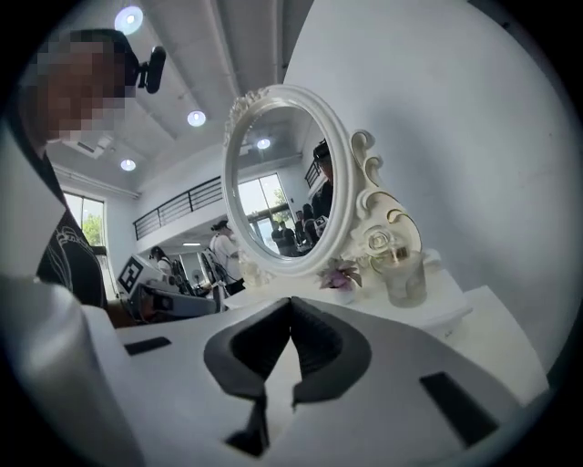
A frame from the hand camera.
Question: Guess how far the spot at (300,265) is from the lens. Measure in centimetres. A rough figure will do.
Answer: 39 centimetres.

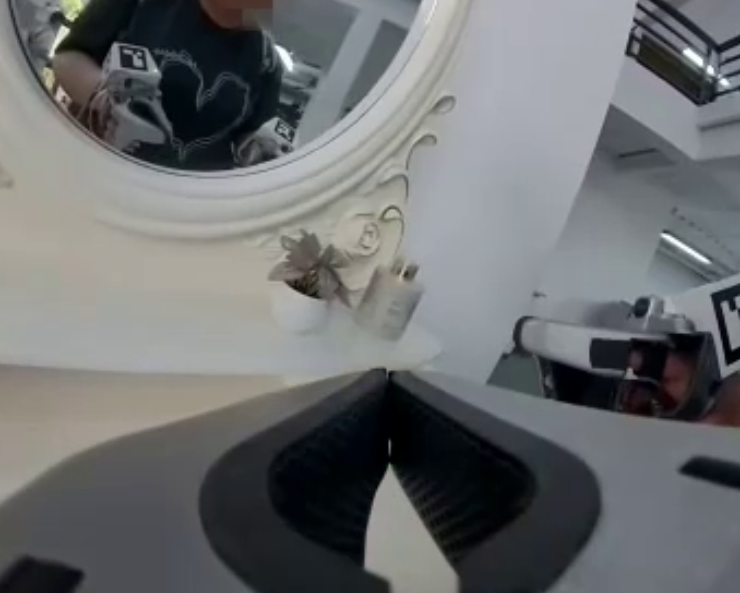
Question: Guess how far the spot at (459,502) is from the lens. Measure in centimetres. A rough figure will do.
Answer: 9 centimetres.

